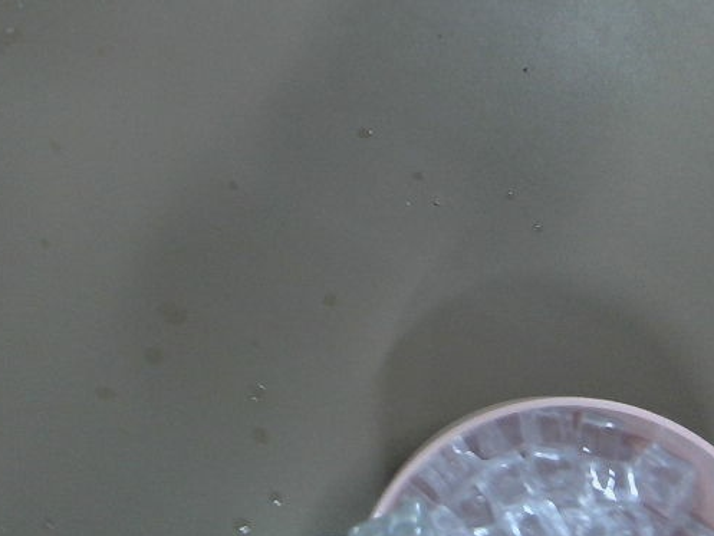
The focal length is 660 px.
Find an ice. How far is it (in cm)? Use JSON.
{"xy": [665, 477], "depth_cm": 31.8}
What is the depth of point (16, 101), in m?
0.402
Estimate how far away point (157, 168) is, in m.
0.397
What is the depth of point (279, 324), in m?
0.390
